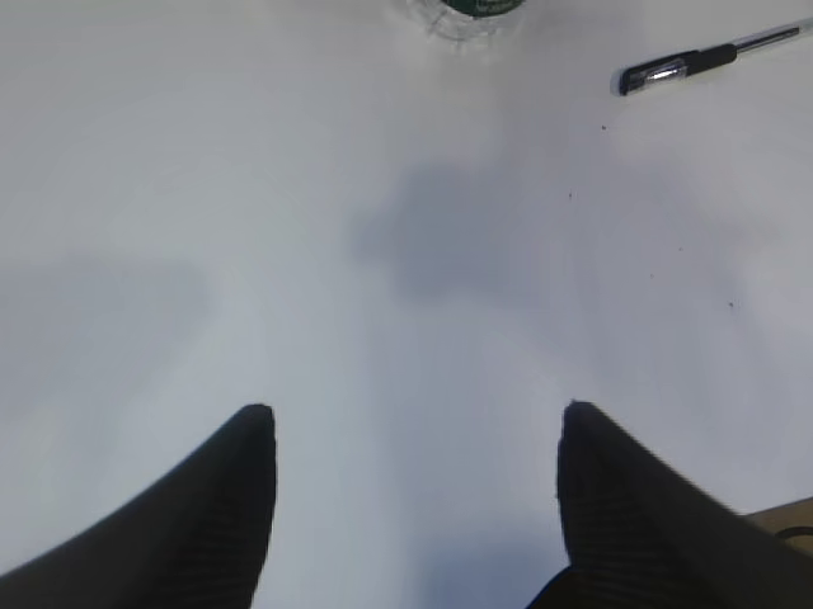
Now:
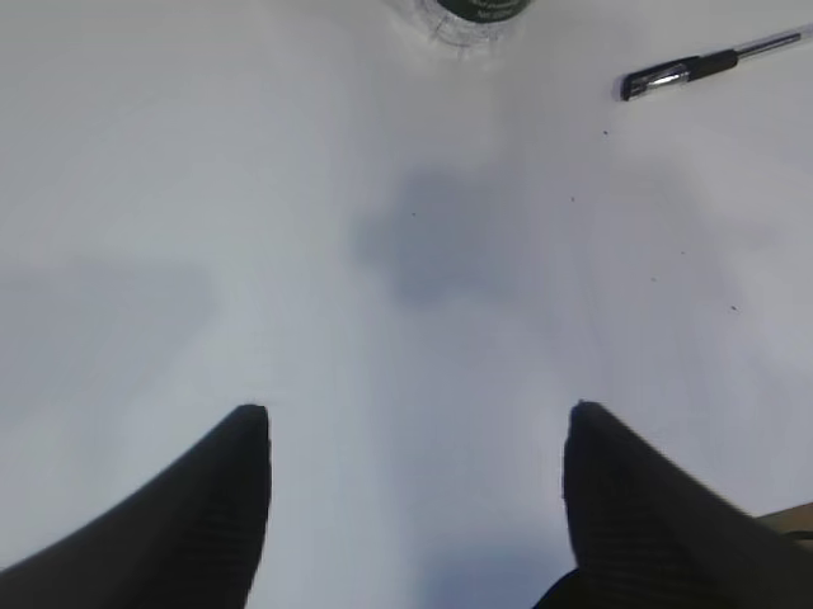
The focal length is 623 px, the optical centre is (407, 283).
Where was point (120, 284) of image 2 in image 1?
[116, 281]
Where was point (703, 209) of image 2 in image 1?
[701, 205]
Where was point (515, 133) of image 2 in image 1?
[513, 129]
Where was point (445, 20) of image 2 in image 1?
[443, 14]
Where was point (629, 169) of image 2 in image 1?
[628, 165]
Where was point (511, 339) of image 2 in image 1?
[509, 335]
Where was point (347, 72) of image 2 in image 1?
[344, 67]
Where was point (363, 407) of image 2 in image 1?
[361, 404]
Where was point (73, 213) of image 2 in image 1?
[68, 210]
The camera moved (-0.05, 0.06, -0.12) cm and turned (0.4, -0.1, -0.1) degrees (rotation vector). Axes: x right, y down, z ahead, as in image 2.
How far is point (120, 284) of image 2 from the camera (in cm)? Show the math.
Same point in image 1: (116, 281)
Lens distortion: small
Corrected for the turn = (116, 281) rotated by (-0.4, 0.1, 0.1) degrees = (117, 285)
Parallax in x = 117 - 120 = -3 px, too small to triangulate
Estimated depth ~ 27.9 cm
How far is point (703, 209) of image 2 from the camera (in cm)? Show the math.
Same point in image 1: (701, 205)
Lens distortion: small
Corrected for the turn = (701, 205) rotated by (-0.4, 0.1, 0.1) degrees = (702, 210)
Parallax in x = 702 - 703 = -1 px, too small to triangulate
Estimated depth ~ 32.8 cm
